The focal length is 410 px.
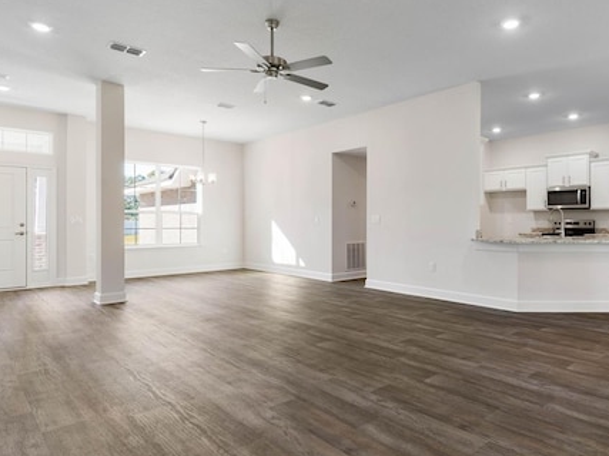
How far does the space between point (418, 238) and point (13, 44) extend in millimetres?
5426

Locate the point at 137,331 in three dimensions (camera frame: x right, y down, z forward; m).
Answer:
(-1.71, 1.08, 4.64)

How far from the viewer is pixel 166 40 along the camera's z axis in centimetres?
447

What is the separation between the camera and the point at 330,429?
2.32 m

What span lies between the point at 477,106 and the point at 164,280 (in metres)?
6.54

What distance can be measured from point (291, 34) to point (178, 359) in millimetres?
3193

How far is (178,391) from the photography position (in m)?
2.98

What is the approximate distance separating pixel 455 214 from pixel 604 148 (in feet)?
13.4

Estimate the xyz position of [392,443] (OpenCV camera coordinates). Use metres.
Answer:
(0.47, 1.12, 2.13)

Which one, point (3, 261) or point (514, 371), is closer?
point (514, 371)

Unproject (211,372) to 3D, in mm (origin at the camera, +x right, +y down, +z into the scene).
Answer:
(-680, 1102, 3308)

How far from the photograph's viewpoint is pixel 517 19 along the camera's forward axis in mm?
3534

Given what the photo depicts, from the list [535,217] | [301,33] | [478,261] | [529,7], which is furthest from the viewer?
[535,217]

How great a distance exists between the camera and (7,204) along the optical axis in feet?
24.7

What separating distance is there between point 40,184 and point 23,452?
261 inches

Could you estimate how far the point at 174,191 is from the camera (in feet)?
31.3

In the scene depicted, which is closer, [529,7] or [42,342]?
[529,7]

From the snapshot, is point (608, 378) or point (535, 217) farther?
point (535, 217)

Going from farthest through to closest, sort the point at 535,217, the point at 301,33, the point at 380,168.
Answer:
the point at 535,217
the point at 380,168
the point at 301,33

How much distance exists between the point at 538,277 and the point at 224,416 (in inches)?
165

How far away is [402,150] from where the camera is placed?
6.39 meters

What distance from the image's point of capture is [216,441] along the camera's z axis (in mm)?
2279

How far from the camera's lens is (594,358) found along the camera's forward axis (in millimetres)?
3198
